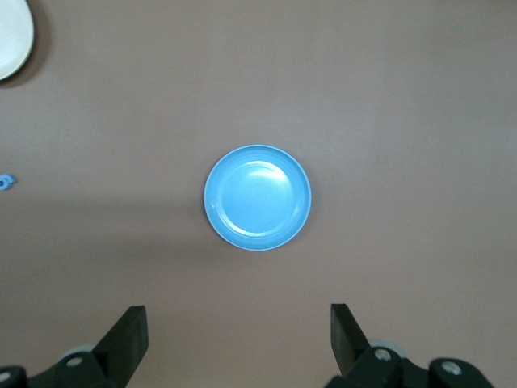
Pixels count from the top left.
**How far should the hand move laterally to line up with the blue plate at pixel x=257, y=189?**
From here, 1 centimeter right.

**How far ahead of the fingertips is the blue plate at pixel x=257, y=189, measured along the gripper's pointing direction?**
Something like 44 centimeters.

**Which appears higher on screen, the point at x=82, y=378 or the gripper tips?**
In the image, the gripper tips appear higher than the point at x=82, y=378.

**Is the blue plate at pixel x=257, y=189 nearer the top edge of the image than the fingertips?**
Yes.

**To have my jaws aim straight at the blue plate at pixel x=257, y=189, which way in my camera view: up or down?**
Up, in its own frame.

